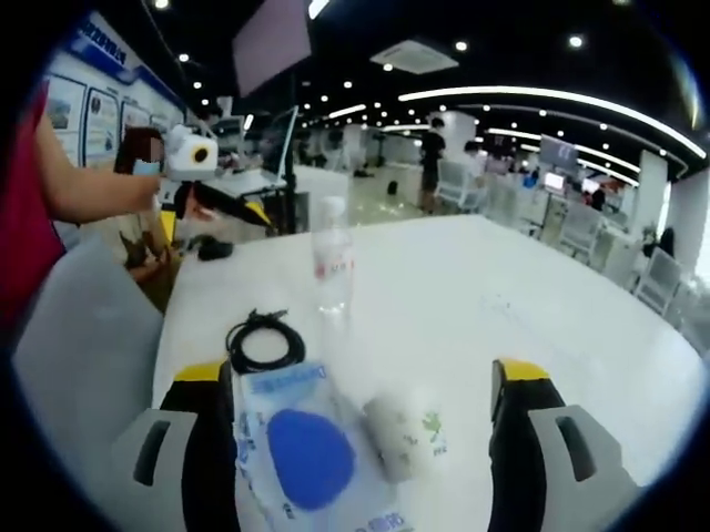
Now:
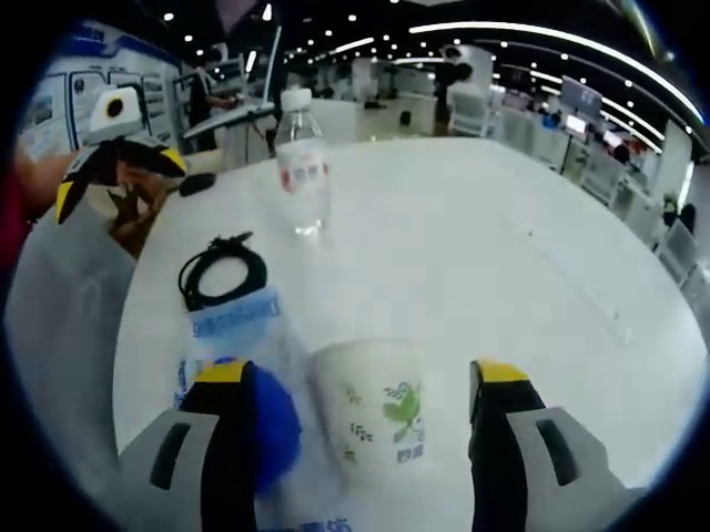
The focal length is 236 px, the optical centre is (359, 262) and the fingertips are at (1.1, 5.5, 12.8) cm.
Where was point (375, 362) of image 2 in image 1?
[414, 396]
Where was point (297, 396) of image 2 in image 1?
[350, 433]
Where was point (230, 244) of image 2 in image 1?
[267, 318]
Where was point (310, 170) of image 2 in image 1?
[341, 266]
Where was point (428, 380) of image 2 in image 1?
[444, 413]
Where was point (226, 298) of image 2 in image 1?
[275, 365]
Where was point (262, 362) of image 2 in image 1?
[319, 411]
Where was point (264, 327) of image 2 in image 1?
[315, 386]
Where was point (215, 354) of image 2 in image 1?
[276, 407]
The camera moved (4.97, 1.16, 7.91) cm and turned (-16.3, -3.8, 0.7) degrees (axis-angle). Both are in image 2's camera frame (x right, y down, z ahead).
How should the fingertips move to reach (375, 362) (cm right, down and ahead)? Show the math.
Match in image 1: (414, 396)
Lens distortion: too large to triangulate
Depth: about 11.0 cm
Right of the camera: about 0.8 cm
Down from the camera: about 5.0 cm
From the fingertips = (right, down, depth) - fingertips = (0.8, 5.0, 11.0) - (1.1, 5.5, 12.8) = (-0.3, -0.5, -1.8) cm
Would closing now pinch that exact spot? yes
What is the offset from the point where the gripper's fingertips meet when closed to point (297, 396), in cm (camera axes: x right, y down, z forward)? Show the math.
Match in image 1: (350, 433)
Lens distortion: too large to triangulate
Depth: about 14.2 cm
Right of the camera: about -4.3 cm
Down from the camera: about 9.4 cm
From the fingertips = (right, down, depth) - fingertips = (-4.3, 9.4, 14.2) - (1.1, 5.5, 12.8) = (-5.4, 3.9, 1.4) cm
Would closing now pinch that exact spot? no
